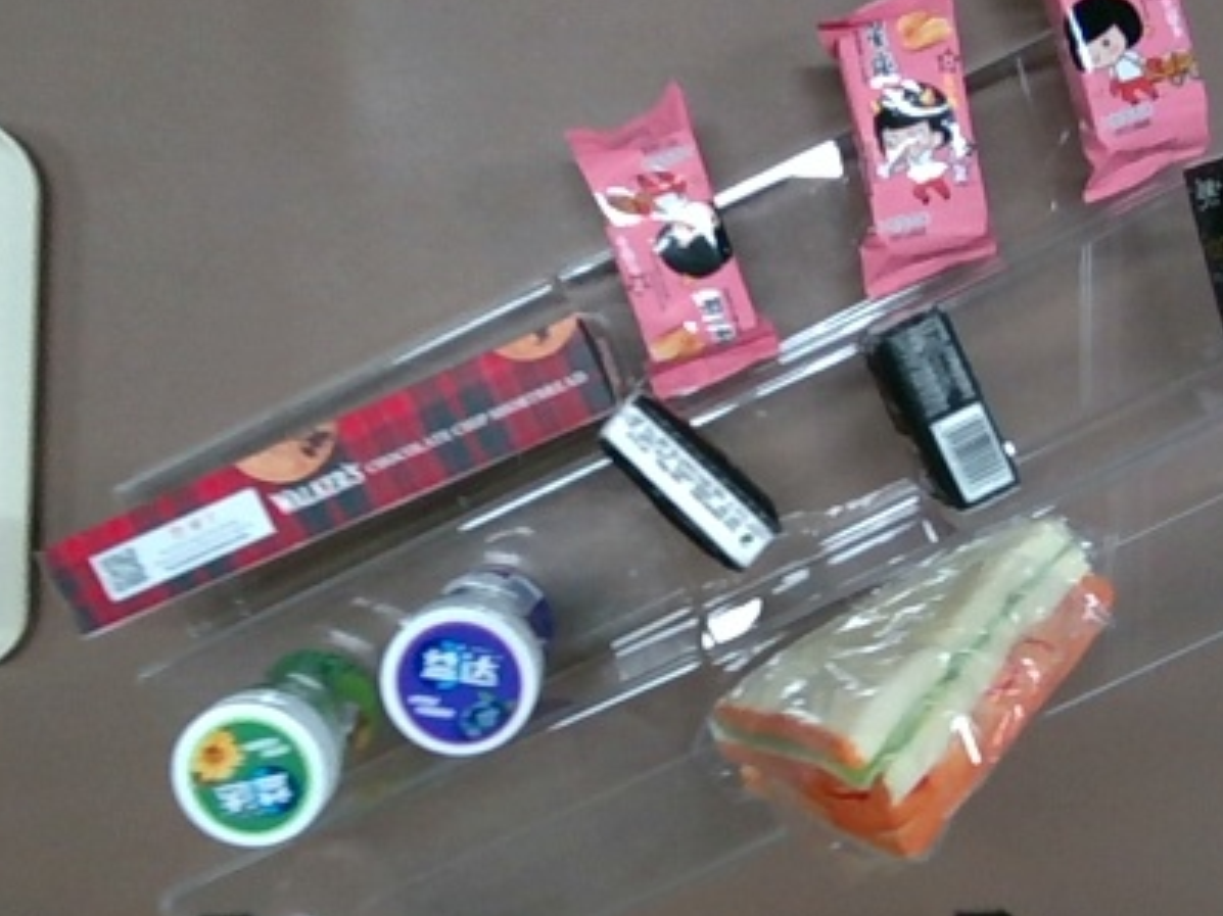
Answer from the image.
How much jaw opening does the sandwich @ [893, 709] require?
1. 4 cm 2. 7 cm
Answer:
2
